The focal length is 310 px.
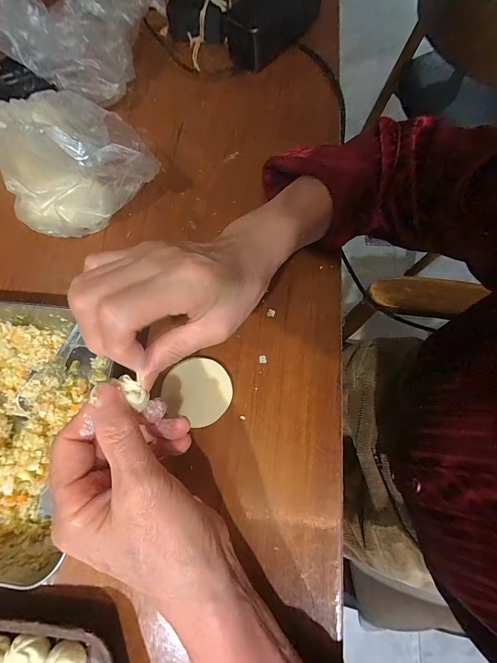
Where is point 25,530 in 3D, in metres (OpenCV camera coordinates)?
(-0.179, 0.160, 0.238)

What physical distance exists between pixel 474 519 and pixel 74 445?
26.9 centimetres

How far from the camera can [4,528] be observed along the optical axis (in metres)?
0.238

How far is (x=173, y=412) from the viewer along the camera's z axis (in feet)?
0.862

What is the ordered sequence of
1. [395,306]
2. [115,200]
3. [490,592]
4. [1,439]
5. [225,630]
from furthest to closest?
[395,306] > [115,200] > [1,439] > [490,592] > [225,630]

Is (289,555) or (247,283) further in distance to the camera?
(289,555)

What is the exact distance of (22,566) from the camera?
214mm

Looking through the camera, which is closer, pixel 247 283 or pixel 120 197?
pixel 247 283

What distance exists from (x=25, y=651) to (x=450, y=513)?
0.315 meters

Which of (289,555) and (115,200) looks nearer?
(289,555)

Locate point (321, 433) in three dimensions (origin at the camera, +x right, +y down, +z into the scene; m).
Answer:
(0.062, 0.088, 0.266)

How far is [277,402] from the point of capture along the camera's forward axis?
0.900 feet

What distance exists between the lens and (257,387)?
0.277 metres

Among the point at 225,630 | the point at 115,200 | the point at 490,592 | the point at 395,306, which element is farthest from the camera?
the point at 395,306

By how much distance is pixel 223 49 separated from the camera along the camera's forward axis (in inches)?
16.30

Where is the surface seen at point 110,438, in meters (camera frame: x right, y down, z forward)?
(-0.074, 0.057, 0.161)

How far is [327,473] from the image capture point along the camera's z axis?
257 millimetres

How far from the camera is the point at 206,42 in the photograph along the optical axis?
42.2 centimetres

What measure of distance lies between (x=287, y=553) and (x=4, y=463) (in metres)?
0.236

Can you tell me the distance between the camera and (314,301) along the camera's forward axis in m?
0.306

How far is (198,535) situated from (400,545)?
0.412 meters

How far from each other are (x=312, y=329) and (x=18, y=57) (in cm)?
41.4

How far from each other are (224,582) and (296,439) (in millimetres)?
124
